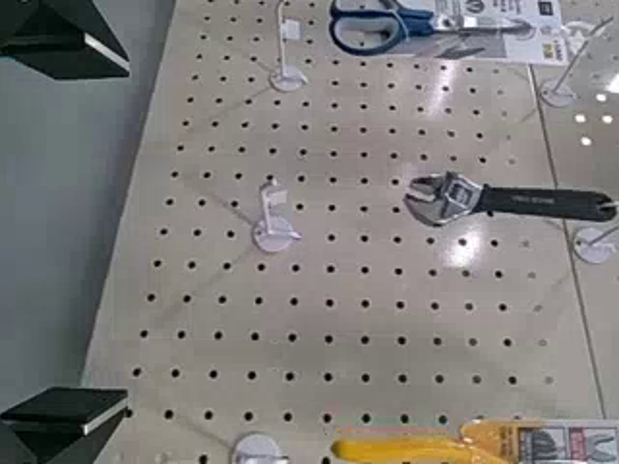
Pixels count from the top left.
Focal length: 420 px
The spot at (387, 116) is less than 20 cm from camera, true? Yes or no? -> No.
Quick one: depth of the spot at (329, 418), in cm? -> 31.0 cm.
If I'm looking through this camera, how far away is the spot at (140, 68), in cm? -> 47.9 cm.
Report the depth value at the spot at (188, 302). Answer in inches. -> 13.5 in.
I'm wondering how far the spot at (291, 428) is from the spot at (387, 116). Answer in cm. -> 29.6 cm.
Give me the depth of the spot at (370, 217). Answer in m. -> 0.371 m.
